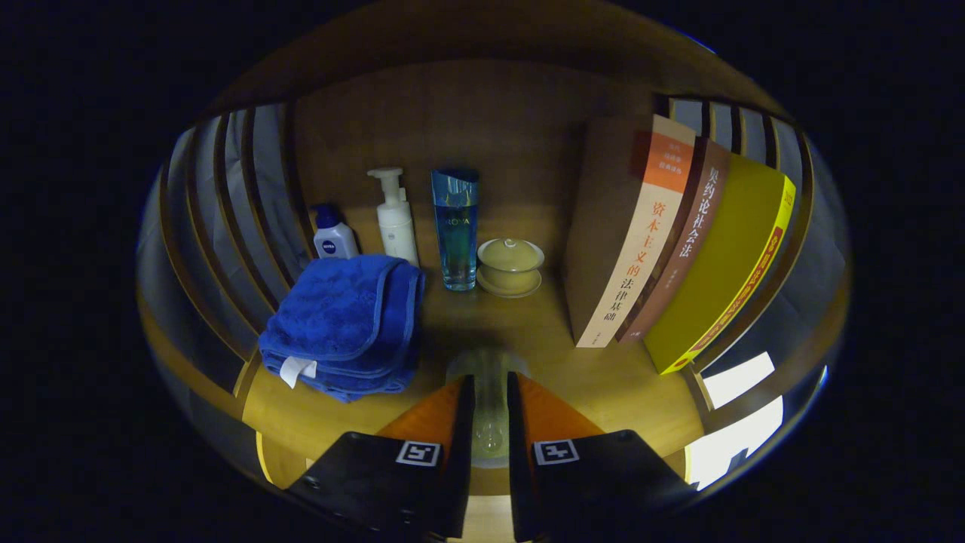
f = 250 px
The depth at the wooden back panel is 0.231m.
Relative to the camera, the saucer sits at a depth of 0.317m.
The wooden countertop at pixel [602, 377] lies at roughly 0.226m from the camera.
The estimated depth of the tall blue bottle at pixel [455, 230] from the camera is 0.274m.
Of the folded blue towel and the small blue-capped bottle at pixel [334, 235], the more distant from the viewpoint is the small blue-capped bottle.
